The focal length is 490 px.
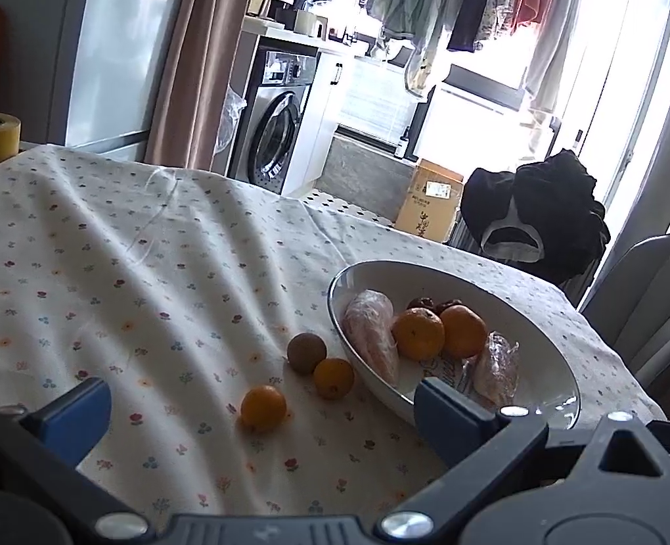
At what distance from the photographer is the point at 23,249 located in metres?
0.31

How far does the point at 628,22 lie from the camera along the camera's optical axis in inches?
67.98

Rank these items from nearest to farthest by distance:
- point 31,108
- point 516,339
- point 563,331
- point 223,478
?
point 223,478
point 516,339
point 563,331
point 31,108

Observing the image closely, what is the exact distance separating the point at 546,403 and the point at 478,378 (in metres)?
0.06

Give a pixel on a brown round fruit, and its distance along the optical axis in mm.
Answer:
(307, 352), 308 mm

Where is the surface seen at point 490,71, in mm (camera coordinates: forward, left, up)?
(2543, -922, 1129)

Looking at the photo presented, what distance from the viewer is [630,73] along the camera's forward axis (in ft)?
5.46

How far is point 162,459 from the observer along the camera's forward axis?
0.21 m

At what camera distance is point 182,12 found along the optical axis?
105.4 centimetres

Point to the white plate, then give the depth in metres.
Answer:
(550, 354), 0.377 metres

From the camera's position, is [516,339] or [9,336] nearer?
[9,336]

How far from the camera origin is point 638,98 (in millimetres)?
1411

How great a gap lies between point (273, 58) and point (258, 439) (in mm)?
1668

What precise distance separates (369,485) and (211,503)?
87mm

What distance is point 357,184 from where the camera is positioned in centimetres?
292.0

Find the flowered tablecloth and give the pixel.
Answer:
(22, 288)

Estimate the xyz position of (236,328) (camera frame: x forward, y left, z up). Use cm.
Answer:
(32.3, 6.6, -3.8)

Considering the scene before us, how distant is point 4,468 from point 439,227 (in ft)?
8.46

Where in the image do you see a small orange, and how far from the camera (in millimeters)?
(263, 408), 249 millimeters

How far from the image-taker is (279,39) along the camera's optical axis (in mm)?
1668

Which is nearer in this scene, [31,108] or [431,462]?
[431,462]
